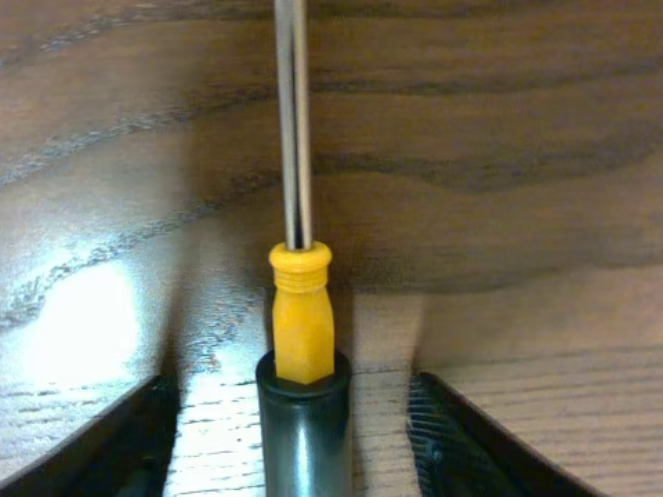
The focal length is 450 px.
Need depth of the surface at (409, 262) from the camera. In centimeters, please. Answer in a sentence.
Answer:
I'd estimate 8.9 cm.
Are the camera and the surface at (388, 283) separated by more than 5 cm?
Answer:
yes
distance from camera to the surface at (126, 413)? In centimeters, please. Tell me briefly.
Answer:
Roughly 7.0 cm.
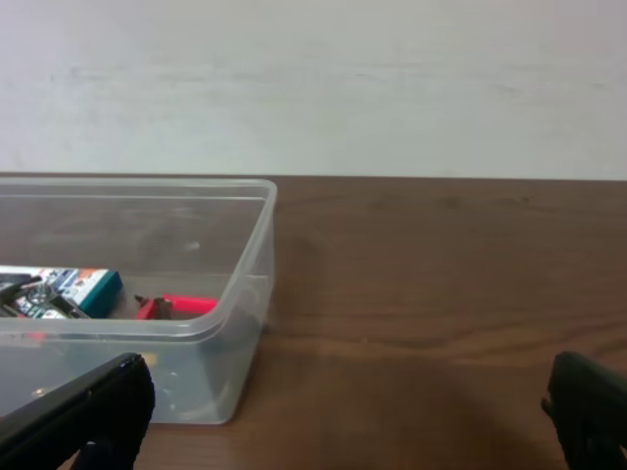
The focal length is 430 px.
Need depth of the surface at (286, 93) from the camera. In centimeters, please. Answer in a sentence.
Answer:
I'd estimate 56.6 cm.
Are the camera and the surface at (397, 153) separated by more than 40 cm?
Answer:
yes
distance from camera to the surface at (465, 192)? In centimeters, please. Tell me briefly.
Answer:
Roughly 55.3 cm.
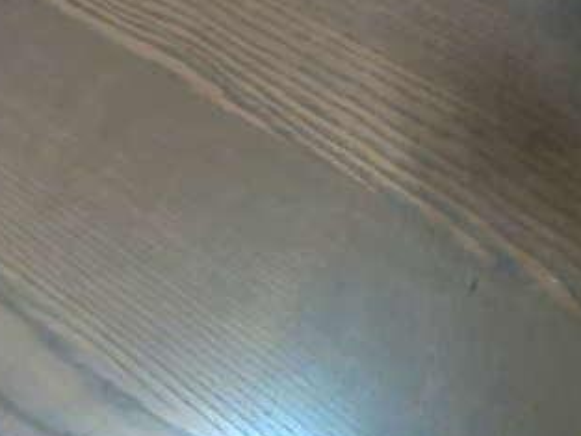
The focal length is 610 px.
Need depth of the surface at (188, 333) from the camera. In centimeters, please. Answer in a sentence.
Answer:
I'd estimate 38.3 cm.
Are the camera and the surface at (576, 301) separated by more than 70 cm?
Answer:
no
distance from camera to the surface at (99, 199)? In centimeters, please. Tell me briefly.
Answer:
Roughly 40.8 cm.
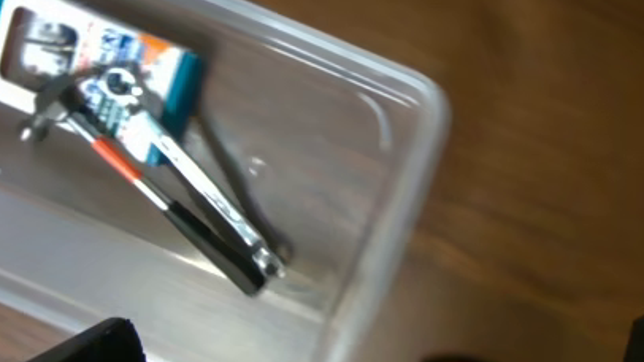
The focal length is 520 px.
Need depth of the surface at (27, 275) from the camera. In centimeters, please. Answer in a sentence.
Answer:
I'd estimate 39.4 cm.
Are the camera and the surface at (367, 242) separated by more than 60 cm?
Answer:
no
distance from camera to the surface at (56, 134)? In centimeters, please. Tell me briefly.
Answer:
Roughly 37.5 cm.
